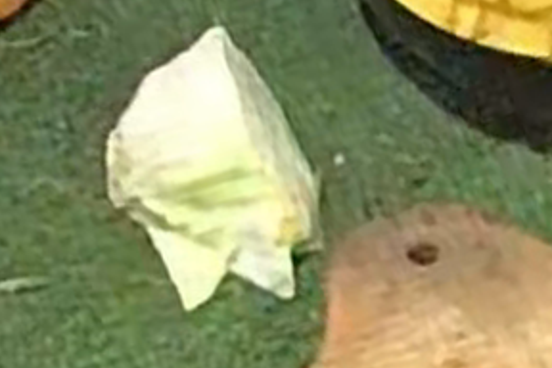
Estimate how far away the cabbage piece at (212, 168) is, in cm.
51.3
